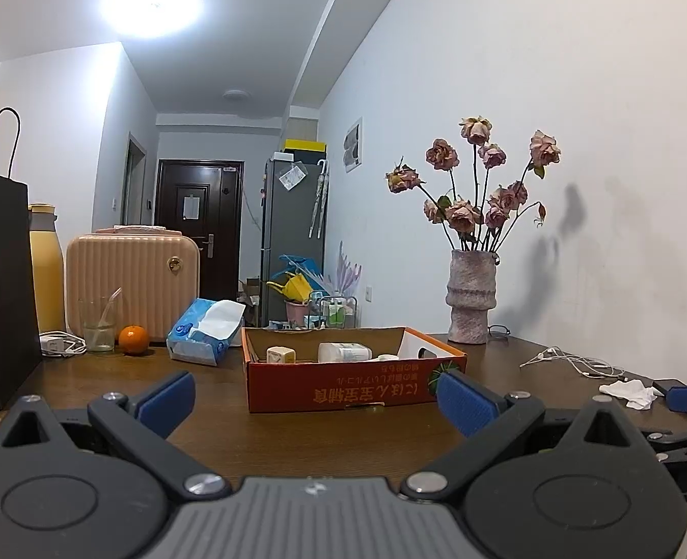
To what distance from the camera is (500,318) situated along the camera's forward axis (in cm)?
114.1

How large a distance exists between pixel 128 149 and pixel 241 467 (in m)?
3.94

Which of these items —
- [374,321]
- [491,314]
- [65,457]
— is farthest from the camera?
[374,321]

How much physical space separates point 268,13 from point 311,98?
1398mm

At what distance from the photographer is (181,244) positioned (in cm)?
74.3

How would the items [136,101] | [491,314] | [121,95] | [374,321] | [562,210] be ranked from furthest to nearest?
[136,101] > [121,95] > [374,321] > [491,314] > [562,210]

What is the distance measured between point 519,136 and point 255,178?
4.40 meters

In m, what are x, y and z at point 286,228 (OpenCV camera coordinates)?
(-0.513, -0.463, 3.394)

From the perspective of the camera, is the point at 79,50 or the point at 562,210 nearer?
the point at 562,210

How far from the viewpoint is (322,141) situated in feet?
12.07

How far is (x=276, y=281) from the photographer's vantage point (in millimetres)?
3270

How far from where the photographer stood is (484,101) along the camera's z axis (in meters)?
1.19

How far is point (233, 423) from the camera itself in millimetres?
436

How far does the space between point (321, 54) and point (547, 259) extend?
266.7 centimetres

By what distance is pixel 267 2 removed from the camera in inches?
85.35

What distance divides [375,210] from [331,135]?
4.629ft

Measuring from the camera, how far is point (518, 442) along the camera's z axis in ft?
0.25

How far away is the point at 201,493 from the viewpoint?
5.4 centimetres

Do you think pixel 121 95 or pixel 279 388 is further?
pixel 121 95

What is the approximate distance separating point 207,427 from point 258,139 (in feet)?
16.71

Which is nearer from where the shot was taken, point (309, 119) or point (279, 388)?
point (279, 388)

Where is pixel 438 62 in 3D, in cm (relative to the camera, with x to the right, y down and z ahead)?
(44.0, -96.9, 147.7)

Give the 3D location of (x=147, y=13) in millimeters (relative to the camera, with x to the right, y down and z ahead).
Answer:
(-1435, -2018, 2056)
